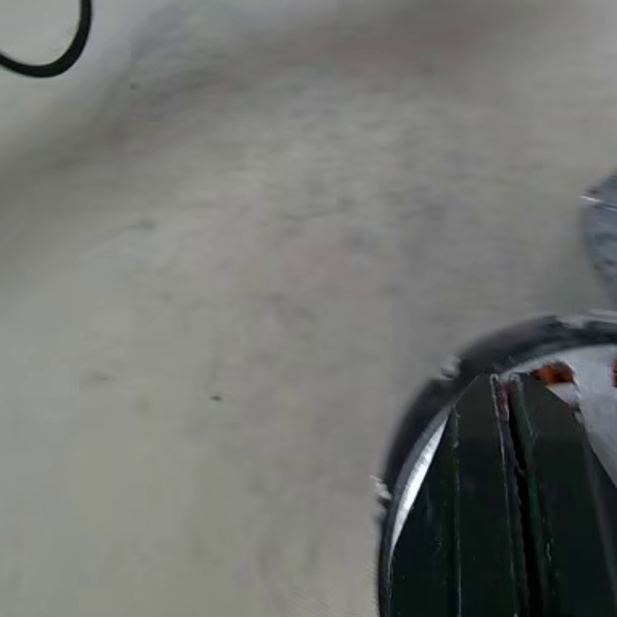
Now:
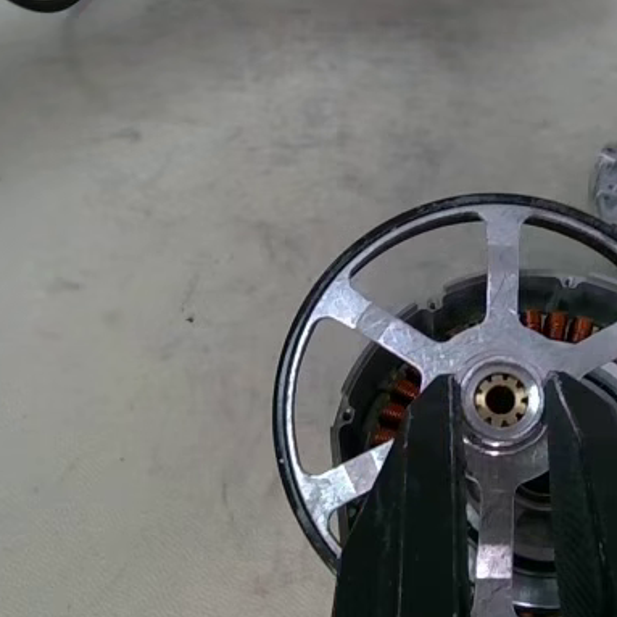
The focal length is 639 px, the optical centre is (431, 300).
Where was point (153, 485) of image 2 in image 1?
[197, 567]
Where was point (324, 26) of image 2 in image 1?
[316, 98]
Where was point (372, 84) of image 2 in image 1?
[368, 148]
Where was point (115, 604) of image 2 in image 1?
out of view
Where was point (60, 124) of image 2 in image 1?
[76, 222]
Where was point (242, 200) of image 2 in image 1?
[255, 275]
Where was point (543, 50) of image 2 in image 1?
[529, 95]
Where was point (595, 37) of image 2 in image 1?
[577, 77]
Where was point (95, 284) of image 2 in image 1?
[123, 373]
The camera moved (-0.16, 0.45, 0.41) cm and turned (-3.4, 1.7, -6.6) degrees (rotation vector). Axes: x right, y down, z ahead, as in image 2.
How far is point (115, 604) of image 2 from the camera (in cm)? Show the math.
Same point in image 1: out of view, so can't triangulate
Depth by eye ≈ 14.5 cm
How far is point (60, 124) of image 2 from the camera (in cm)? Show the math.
Same point in image 1: (76, 222)
Lens distortion: small
With the camera's turn undone = (76, 222) rotated by (3.4, -1.7, 6.6) degrees = (61, 139)
Disparity in y = 139 - 124 = 15 px
Pixels from centre = 139 - 300 = -161 px
Depth = (focal length × move down - pixels from centre × move ahead) / disparity = (639 × 0.45 - (-161) × 0.41) / 15 = (287.55 - (-66.01)) / 15 = 353.56 / 15 = 23.6 cm
